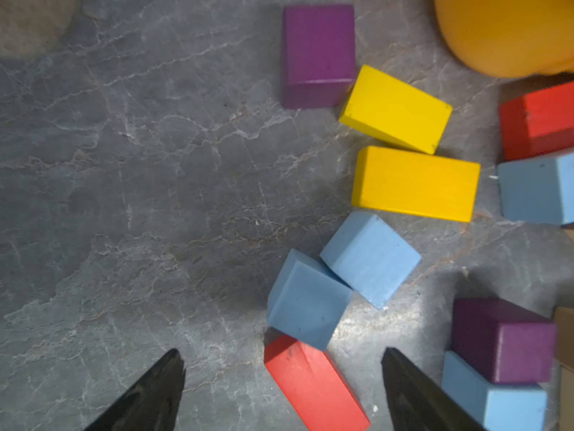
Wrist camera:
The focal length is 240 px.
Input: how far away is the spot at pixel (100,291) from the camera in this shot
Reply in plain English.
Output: Along the camera's viewing axis, the spot at pixel (100,291) is 5.1 inches out.
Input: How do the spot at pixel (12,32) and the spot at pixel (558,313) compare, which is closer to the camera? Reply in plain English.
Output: Of the spot at pixel (12,32) and the spot at pixel (558,313), the one in front from the camera's view is the spot at pixel (12,32).
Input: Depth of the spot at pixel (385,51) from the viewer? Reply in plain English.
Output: The spot at pixel (385,51) has a depth from the camera of 5.1 inches.
